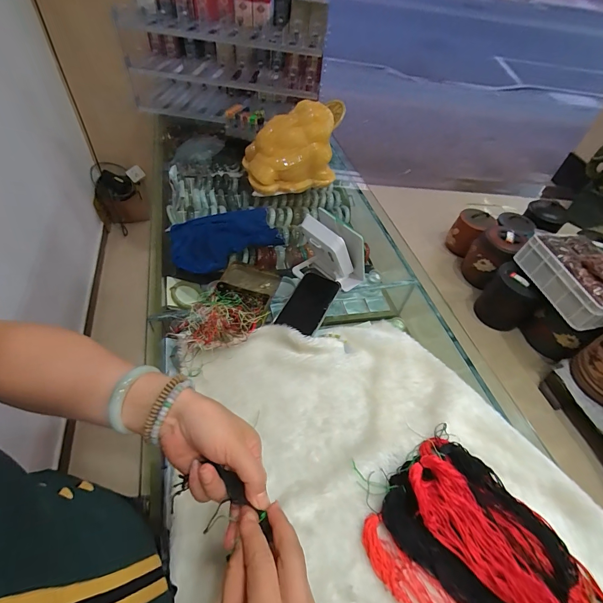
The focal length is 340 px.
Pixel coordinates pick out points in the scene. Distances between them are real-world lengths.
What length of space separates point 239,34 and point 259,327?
1133 millimetres

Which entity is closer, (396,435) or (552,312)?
(396,435)

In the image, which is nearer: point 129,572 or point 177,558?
point 129,572

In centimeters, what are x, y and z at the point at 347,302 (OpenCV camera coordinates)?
(11.5, 0.2, 84.2)

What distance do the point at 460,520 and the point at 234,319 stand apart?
1.389 ft

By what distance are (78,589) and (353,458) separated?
33.7 centimetres

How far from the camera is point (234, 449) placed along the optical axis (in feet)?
0.957

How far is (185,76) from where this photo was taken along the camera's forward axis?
109.8 cm

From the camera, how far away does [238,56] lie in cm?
116.8

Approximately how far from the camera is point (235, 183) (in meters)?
1.051

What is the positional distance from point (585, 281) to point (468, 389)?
128.5cm

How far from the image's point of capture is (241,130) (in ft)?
3.443

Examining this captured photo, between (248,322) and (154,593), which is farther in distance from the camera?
(248,322)

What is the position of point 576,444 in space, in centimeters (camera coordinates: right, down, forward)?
(118.4, 61.6, 144.2)

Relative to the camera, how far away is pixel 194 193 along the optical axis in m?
0.927

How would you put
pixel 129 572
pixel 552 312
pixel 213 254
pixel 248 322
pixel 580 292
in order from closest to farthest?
pixel 129 572
pixel 248 322
pixel 213 254
pixel 580 292
pixel 552 312

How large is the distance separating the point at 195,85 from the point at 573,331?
193.5 centimetres

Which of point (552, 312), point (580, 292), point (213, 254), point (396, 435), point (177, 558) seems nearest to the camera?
point (177, 558)

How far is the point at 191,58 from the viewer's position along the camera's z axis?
1.197 metres

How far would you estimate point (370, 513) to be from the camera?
0.437 m

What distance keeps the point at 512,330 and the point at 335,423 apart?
1653mm

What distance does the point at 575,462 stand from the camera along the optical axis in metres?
1.434

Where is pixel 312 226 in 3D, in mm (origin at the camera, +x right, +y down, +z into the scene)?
(20, -140, 623)
